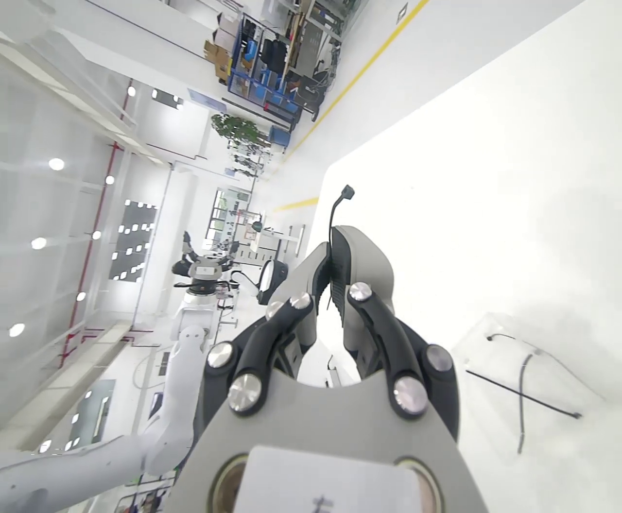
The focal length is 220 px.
Work out how far the surface at [481, 398] is from the camera's viewpoint. In metres, please.
0.252 meters.

dist the surface at [500, 296] to the surface at [389, 14] (metres)?
3.031 meters.

Is the surface at [389, 14] nearer the camera than the surface at [245, 259], or is it the reverse?
The surface at [389, 14].

What depth would a depth sensor at the camera report for the surface at [279, 51] (metres)?
3.847 meters.

what depth is the surface at [478, 123] at
In metres, please.
0.325 meters.

Say which is nearer to the lens: the surface at [369, 195] or the surface at [500, 296].
The surface at [500, 296].

